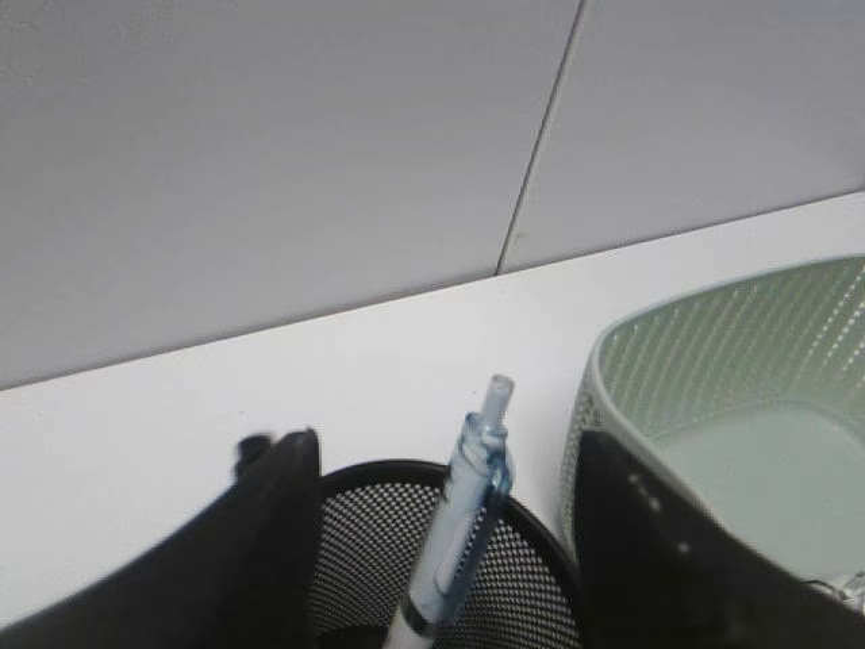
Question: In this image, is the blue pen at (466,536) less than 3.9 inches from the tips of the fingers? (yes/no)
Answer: Yes.

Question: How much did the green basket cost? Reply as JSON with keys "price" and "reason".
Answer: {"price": null, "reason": "The photo can't show what it cost."}

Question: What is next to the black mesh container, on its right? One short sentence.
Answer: A pale green basket with small holes is to the right of the black mesh container.

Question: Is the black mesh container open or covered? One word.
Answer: Open

